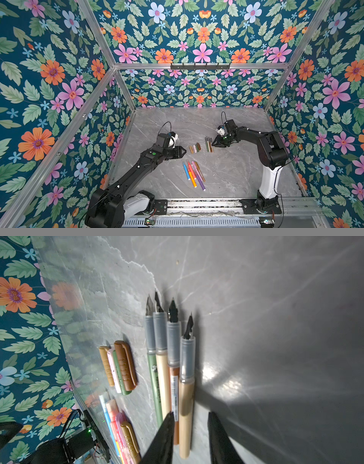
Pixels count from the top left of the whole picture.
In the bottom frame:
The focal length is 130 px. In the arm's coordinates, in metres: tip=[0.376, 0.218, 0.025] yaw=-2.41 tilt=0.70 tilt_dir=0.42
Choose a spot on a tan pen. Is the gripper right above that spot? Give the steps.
Tan pen: at (186, 403)
Spot straight below the gripper: (199, 408)
Gap right in the picture: about -0.006 m
Gap up in the picture: about 0.007 m
Picture right, in the arm's axes = (cos(yaw), sin(yaw)) = (cos(-2.41), sin(-2.41)) = (-0.744, -0.668)
Picture up, in the arm's axes = (-sin(yaw), cos(yaw)) = (0.668, -0.744)
Move = gap right * picture right + gap up * picture up = -0.006 * (-0.744, -0.668) + 0.007 * (0.668, -0.744) = (0.009, -0.001) m
Goal = tip + move = (0.376, 0.218) + (0.009, -0.001) = (0.385, 0.217) m
Length of the move = sqrt(0.009^2 + (-0.001)^2) = 0.009 m
Lined up (within 0.02 m)? 0.009 < 0.02, so yes
